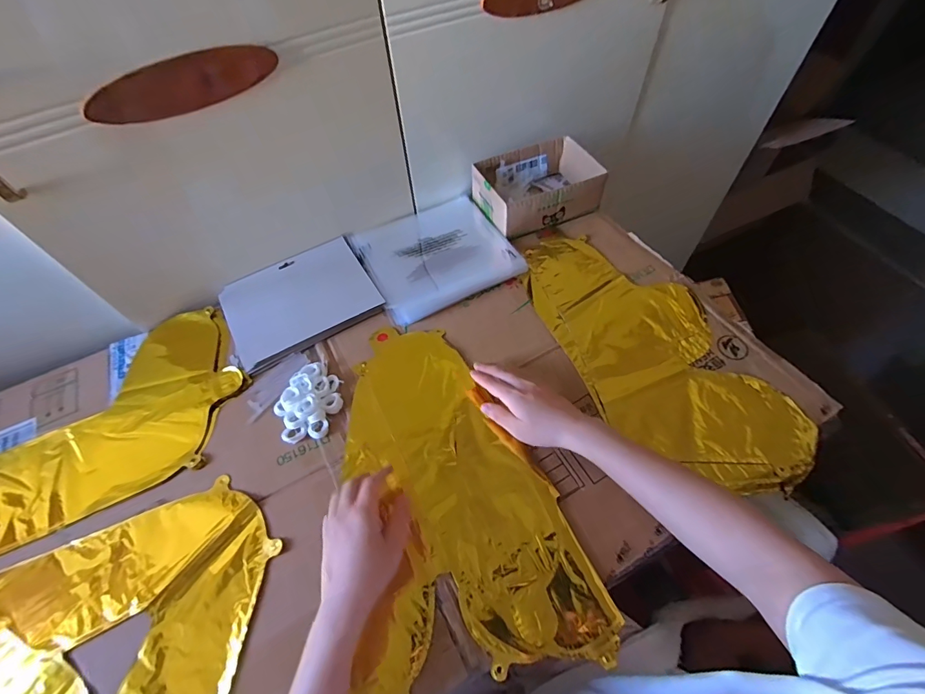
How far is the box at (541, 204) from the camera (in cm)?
67.9
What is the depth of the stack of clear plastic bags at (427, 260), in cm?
64.8
